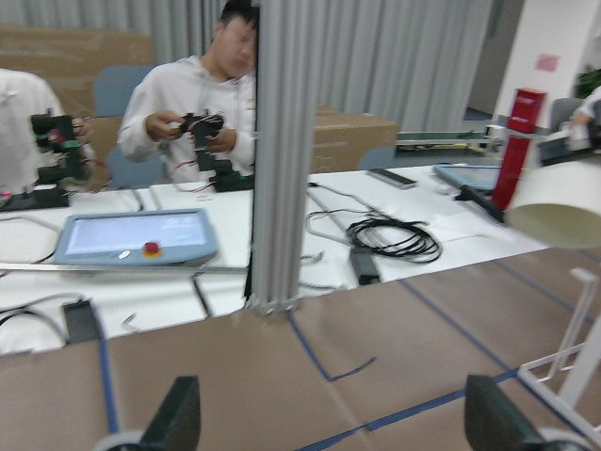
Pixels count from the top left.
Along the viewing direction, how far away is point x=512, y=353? 52.7 cm
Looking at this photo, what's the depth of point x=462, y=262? 83.1 cm
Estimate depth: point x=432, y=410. 45.1 cm
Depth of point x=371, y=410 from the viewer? 44.3 cm
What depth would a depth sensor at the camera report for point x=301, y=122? 50.4 cm
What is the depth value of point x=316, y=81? 49.0 cm
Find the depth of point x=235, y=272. 66.8 cm
